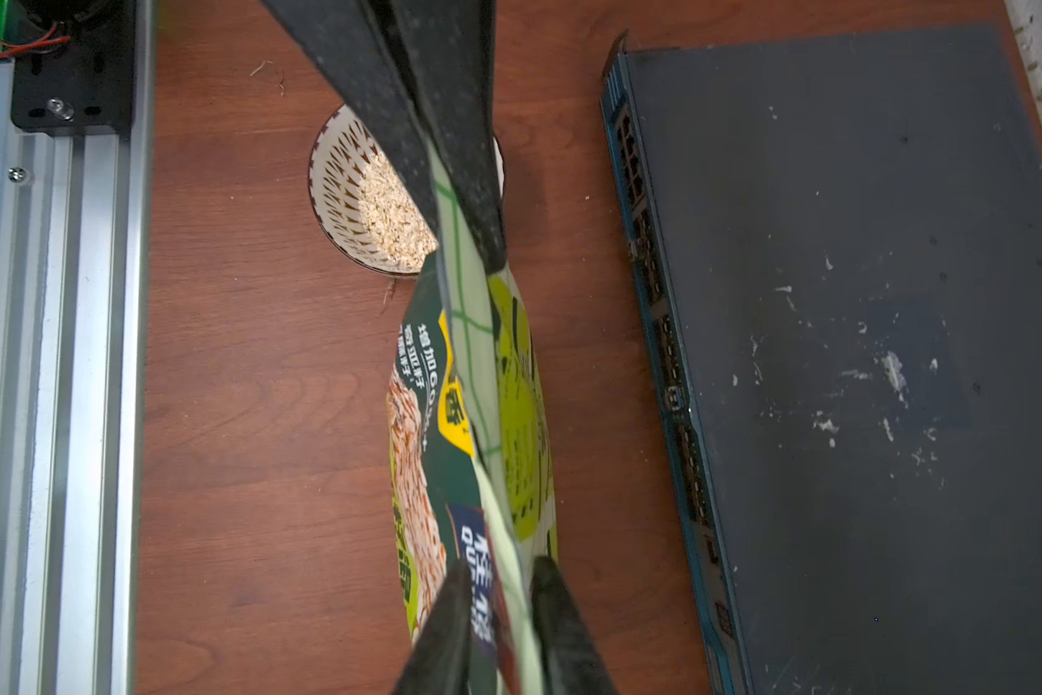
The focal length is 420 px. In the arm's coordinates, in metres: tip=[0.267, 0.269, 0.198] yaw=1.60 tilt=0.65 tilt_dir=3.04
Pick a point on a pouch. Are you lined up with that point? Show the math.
Pouch: at (479, 400)
Going straight down, the gripper lands at: (529, 588)
Gap right in the image ≈ -0.013 m
Gap up in the image ≈ 0.037 m
Image right, in the arm's axes = (cos(yaw), sin(yaw)) = (cos(1.60), sin(1.60)) = (-0.029, 1.000)
Image up, in the arm's axes = (-sin(yaw), cos(yaw)) = (-1.000, -0.029)
Move = gap right × image right + gap up × image up = -0.013 × (-0.029, 1.000) + 0.037 × (-1.000, -0.029) = (-0.037, -0.014) m
New position = tip + move = (0.267, 0.269) + (-0.037, -0.014) = (0.230, 0.255) m
Distance to move = √((-0.037)² + (-0.014)²) = 0.040 m
Lined up (within 0.02 m)? 0.040 ≥ 0.02, so no
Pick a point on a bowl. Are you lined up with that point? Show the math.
Bowl: at (338, 190)
Going straight down, the gripper lands at: (529, 588)
Gap right in the image ≈ -0.097 m
Gap up in the image ≈ 0.167 m
Image right, in the arm's axes = (cos(yaw), sin(yaw)) = (cos(1.60), sin(1.60)) = (-0.029, 1.000)
Image up, in the arm's axes = (-sin(yaw), cos(yaw)) = (-1.000, -0.029)
Move = gap right × image right + gap up × image up = -0.097 × (-0.029, 1.000) + 0.167 × (-1.000, -0.029) = (-0.164, -0.102) m
New position = tip + move = (0.267, 0.269) + (-0.164, -0.102) = (0.103, 0.167) m
Distance to move = √((-0.164)² + (-0.102)²) = 0.193 m
Lined up (within 0.02 m)? 0.193 ≥ 0.02, so no
